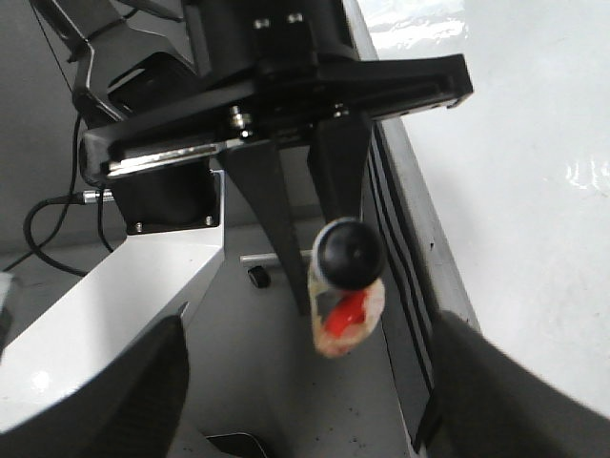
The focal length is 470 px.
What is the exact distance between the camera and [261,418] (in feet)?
3.662

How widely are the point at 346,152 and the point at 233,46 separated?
0.186 feet

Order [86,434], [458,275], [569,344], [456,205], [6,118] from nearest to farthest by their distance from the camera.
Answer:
[86,434]
[569,344]
[458,275]
[456,205]
[6,118]

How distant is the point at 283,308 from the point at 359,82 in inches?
45.94

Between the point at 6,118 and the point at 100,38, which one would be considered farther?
the point at 6,118

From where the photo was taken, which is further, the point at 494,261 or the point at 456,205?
the point at 456,205

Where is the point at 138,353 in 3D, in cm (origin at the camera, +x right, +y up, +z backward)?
(-3.5, -2.8, -9.7)

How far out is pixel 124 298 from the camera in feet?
1.560

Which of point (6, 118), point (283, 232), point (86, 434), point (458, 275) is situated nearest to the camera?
point (86, 434)

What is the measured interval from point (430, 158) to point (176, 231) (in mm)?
279

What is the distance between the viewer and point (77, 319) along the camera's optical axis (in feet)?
1.539

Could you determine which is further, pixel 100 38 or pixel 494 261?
pixel 100 38

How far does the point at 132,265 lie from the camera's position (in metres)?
0.489

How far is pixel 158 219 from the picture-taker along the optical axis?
47.9cm

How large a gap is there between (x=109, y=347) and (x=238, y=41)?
1.245ft

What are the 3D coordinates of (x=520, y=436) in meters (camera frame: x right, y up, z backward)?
(0.034, -0.035, -0.075)

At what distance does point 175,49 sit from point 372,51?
20.9cm

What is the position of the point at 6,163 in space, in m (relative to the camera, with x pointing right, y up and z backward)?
(-0.825, 0.151, -1.284)

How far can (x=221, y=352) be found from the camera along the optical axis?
124.1 cm

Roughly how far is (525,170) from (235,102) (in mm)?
210

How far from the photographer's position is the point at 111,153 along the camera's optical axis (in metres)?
0.181

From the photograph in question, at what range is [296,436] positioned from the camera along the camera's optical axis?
3.552ft

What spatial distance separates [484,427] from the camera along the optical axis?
8.7 cm
